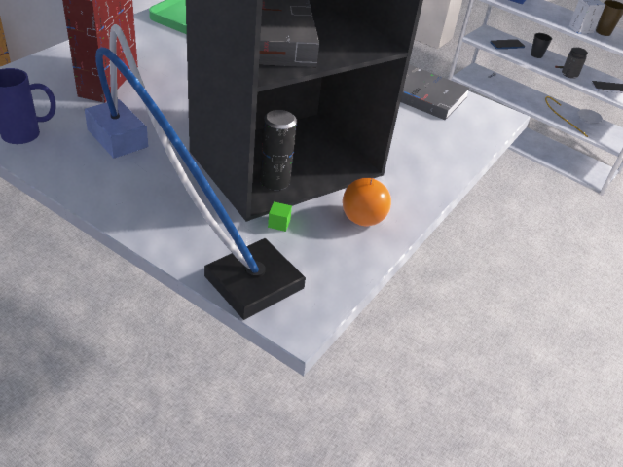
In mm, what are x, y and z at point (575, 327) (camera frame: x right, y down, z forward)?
(883, 314, 2190)

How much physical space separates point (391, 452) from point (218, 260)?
1047 mm

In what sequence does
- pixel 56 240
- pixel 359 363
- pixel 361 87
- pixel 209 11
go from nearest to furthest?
1. pixel 209 11
2. pixel 361 87
3. pixel 359 363
4. pixel 56 240

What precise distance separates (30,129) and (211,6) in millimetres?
442

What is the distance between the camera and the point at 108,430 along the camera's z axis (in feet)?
5.718

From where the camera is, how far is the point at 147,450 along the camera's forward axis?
171.2 cm

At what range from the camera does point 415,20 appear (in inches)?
39.53

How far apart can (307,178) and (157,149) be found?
28.1 centimetres

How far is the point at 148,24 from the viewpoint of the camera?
61.04 inches

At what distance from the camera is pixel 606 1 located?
2.506 meters

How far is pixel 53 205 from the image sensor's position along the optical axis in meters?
1.077

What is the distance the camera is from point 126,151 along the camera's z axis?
3.838 ft

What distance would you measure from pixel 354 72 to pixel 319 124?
157mm

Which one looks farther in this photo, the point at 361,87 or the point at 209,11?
the point at 361,87

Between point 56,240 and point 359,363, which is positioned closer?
point 359,363

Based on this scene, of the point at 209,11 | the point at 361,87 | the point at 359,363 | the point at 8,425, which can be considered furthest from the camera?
the point at 359,363

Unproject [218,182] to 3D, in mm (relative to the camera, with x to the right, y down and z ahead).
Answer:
(-160, -88, 1128)

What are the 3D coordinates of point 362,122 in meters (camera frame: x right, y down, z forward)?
(0.094, -0.204, 1.202)

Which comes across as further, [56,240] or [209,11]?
[56,240]

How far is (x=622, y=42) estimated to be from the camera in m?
2.508

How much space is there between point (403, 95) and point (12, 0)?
172.2 centimetres

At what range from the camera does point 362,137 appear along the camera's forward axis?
3.993 ft

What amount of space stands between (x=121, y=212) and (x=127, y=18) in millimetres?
460
